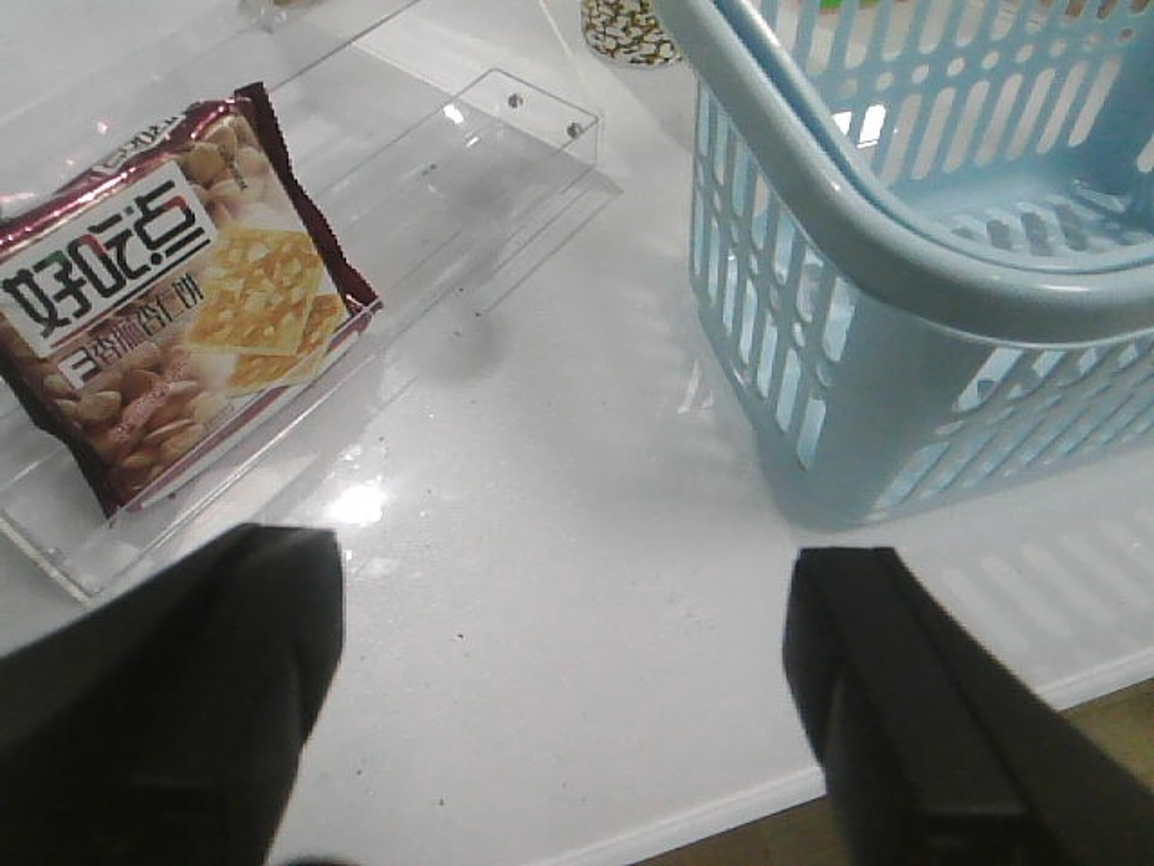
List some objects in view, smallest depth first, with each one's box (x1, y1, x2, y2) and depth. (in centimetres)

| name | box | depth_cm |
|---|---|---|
| light blue plastic basket | [656, 0, 1154, 521] | 21.9 |
| brown snack packet | [0, 85, 377, 514] | 33.6 |
| clear acrylic tray | [0, 0, 604, 599] | 50.2 |

